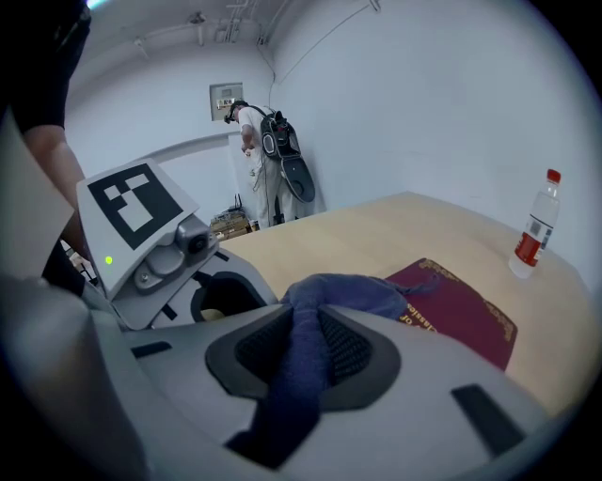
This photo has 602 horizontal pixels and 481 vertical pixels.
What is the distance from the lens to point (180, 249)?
87 mm

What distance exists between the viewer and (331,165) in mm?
1270

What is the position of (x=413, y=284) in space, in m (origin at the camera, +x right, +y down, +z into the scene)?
(0.124, 0.055, 0.134)

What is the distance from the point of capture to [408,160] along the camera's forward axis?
671 millimetres

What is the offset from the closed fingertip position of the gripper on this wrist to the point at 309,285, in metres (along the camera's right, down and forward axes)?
(0.011, -0.011, 0.011)

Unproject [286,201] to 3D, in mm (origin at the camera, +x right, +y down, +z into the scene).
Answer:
(-207, -397, 1575)

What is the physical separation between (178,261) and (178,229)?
24 mm

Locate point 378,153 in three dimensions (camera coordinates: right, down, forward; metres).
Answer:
(0.508, -0.570, 0.829)

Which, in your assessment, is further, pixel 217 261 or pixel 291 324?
pixel 217 261

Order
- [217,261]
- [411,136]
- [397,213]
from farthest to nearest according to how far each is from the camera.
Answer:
[411,136], [397,213], [217,261]

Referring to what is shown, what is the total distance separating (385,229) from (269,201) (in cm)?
137.0

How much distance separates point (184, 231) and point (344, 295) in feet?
0.449

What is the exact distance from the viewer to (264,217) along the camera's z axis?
1586 mm

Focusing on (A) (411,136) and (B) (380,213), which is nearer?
(B) (380,213)

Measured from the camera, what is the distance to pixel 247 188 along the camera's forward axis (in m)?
2.134

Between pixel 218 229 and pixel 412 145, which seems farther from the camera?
pixel 218 229

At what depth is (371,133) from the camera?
2.660 feet

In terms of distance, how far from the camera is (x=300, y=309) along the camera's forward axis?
0.102m

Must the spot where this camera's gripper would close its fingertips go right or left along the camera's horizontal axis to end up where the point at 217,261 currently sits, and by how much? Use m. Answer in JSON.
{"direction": "left", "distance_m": 0.076}

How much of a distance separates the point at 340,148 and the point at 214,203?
6.463 ft

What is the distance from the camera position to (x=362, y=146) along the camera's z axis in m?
0.910

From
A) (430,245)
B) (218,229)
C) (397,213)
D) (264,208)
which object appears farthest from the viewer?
(218,229)

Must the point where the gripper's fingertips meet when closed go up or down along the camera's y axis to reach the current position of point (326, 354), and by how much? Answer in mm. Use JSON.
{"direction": "down", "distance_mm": 29}

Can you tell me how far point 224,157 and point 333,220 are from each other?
2245mm

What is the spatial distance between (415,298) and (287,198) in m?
1.547

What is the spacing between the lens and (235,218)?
80.89 inches

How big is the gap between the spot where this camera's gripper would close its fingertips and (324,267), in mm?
142
